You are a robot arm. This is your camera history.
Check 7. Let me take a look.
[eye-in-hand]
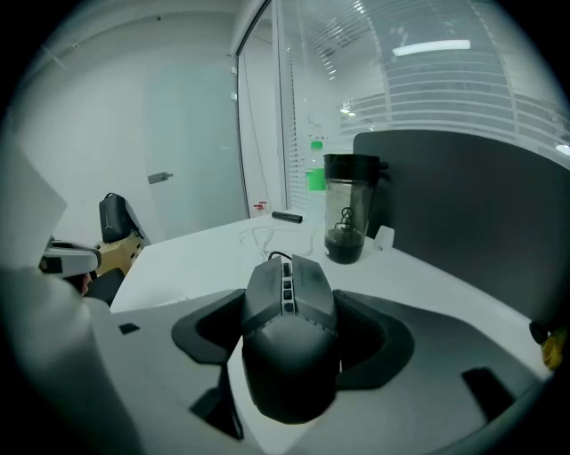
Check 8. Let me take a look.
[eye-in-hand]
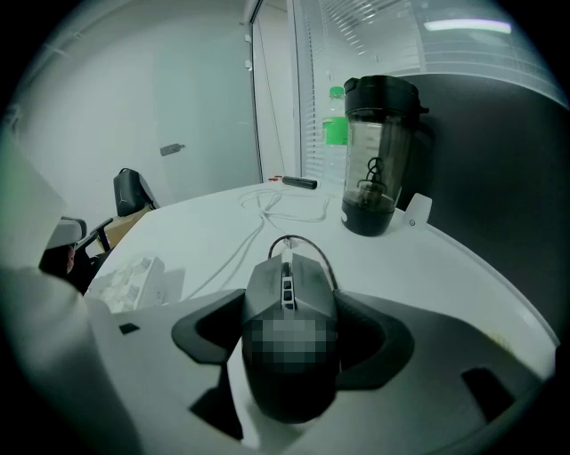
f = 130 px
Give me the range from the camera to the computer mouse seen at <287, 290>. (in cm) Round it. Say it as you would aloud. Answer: Ten centimetres
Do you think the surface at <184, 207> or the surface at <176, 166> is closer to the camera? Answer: The surface at <184, 207>
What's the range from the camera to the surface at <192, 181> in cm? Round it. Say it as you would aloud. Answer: One hundred four centimetres
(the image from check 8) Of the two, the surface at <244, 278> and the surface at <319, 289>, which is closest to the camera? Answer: The surface at <319, 289>
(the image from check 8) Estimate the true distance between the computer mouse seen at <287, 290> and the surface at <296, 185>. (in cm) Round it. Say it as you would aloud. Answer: Thirty-four centimetres
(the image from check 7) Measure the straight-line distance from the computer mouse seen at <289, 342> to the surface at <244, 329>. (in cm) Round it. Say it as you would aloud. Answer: Three centimetres
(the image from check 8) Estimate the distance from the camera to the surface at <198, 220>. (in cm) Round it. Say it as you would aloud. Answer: Twenty-five centimetres
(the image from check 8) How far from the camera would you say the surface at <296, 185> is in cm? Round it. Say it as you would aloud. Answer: Forty centimetres
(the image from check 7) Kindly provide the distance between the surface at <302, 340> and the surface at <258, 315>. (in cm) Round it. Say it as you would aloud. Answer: Four centimetres
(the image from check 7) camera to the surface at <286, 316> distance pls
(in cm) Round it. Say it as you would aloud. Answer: Nine centimetres
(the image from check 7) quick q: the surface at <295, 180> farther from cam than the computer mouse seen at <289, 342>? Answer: Yes
